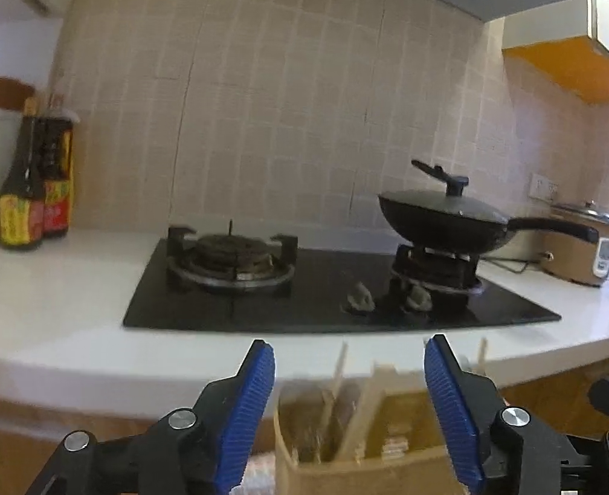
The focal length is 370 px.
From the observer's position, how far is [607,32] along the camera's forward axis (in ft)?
2.06

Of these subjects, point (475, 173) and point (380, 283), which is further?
point (475, 173)

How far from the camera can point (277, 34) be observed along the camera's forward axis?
80.0 centimetres

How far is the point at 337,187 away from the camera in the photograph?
3.088 ft

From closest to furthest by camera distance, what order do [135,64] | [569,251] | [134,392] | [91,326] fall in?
[134,392] < [91,326] < [135,64] < [569,251]

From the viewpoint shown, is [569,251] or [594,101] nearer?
[569,251]

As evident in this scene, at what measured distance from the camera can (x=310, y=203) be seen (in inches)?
36.69

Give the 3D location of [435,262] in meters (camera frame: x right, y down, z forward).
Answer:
(0.270, 0.031, 0.732)

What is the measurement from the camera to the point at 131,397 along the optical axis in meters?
0.30

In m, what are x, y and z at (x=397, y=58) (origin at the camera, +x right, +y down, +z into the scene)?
(0.238, -0.514, 0.889)

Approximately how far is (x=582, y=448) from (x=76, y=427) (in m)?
0.42

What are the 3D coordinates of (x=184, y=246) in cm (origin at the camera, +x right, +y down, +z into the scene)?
(-20.6, -0.2, 61.5)

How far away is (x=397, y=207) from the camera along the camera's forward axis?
2.244 ft

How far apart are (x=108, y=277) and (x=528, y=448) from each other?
0.57m

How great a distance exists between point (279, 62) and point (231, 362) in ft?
2.39

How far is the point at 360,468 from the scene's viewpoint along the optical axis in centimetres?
19.4

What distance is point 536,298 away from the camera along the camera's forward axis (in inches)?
28.08

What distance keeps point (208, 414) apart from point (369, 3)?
1.03m

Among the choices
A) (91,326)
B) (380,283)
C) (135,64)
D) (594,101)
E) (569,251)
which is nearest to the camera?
(91,326)

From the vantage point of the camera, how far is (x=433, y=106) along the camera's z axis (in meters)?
0.95

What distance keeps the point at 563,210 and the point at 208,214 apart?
1040mm

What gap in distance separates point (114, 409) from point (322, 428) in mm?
208
